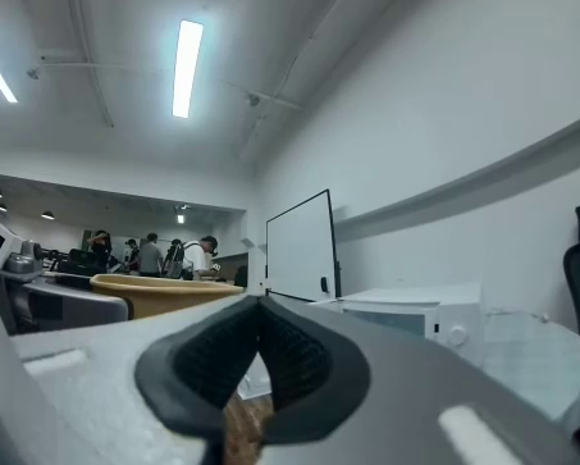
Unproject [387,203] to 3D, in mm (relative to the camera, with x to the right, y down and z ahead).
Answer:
(674, -186, 1281)

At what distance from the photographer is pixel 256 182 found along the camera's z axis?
11.464ft

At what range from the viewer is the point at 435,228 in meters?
1.110

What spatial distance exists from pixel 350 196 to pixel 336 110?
0.915 meters

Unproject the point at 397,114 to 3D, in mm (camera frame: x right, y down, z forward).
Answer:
(801, -802, 1162)

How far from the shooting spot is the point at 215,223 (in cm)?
564.4

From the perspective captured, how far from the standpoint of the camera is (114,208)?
14.108 ft

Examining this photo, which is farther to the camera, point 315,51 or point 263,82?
point 263,82

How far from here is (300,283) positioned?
71.97 inches

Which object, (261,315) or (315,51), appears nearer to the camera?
(261,315)

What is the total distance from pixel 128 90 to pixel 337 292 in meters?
3.392

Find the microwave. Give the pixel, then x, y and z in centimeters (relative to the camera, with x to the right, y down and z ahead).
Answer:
[411,311], at (33.8, 22.5, 49.8)

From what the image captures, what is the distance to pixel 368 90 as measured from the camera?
1350 millimetres

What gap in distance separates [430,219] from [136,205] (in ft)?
21.441

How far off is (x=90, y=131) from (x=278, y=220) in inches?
145.97

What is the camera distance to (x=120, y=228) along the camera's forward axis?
14.372 feet

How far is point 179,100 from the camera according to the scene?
158.3cm

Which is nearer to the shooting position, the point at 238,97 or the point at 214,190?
the point at 238,97
